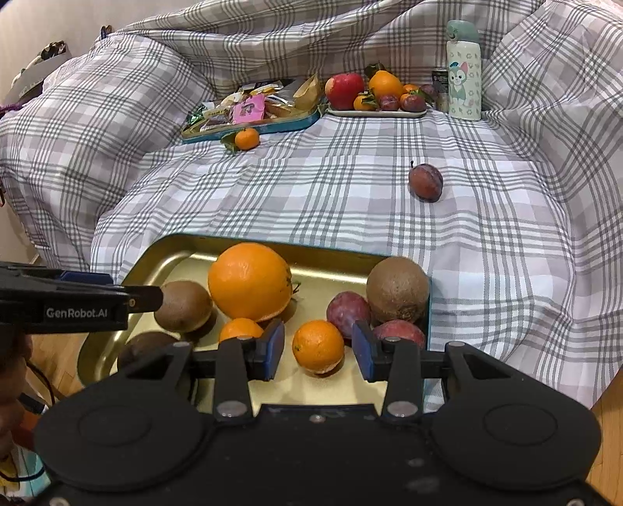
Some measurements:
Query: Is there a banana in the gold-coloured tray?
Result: No, there is no banana in that tray.
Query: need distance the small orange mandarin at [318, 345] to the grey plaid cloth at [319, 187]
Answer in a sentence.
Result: The direct distance between the small orange mandarin at [318, 345] and the grey plaid cloth at [319, 187] works out to 21.4 cm.
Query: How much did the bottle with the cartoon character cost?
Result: The photo can't show its price.
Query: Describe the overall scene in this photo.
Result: A black gripper reaches toward a gold-coloured tray holding oranges, plums and brown kiwis. The tray sits in front of a large checked cloth, with a plum lying loose on the fabric. Further back are a plate of fruit, a tray of wrapped items and a bottle with a cartoon character on it.
